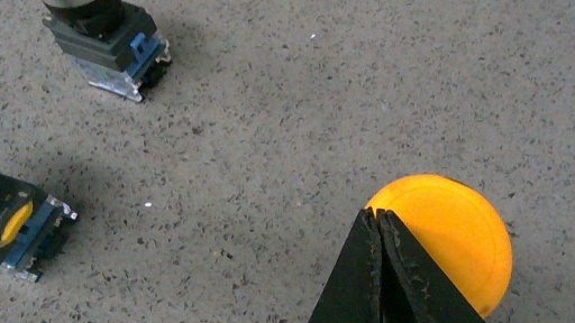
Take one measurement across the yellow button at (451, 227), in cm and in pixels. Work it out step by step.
Physical size ≈ 3.5 cm
Endpoints: (400, 179), (509, 282)
Apparent size = √((509 − 400)² + (282 − 179)²) = 150 px
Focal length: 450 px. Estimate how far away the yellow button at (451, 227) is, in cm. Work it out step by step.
Distance from the camera = focal length × physical size / apparent size = 450 × 3.5 / 150 = 10.5 cm
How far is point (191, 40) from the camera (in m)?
0.244
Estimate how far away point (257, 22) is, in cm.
25.2
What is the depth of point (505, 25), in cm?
25.4
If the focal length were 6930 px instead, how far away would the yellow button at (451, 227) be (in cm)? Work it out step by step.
Distance from the camera = focal length × physical size / apparent size = 6930 × 3.5 / 150 = 161.7 cm
